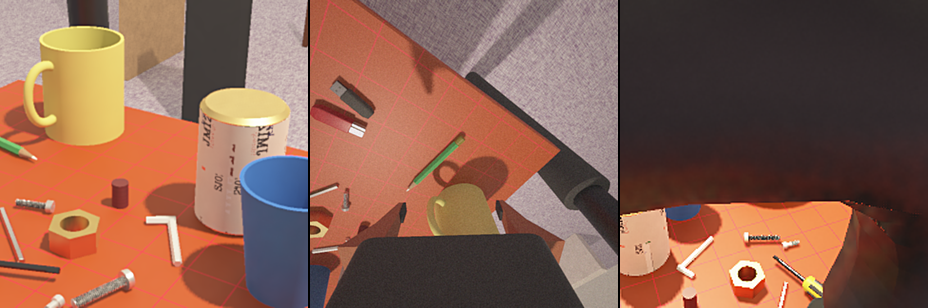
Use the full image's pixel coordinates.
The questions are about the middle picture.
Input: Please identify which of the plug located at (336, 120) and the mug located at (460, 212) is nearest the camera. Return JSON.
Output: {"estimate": "plug"}
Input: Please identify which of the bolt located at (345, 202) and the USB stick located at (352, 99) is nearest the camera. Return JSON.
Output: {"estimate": "USB stick"}
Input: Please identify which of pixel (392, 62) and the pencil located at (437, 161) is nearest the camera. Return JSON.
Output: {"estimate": "pixel (392, 62)"}
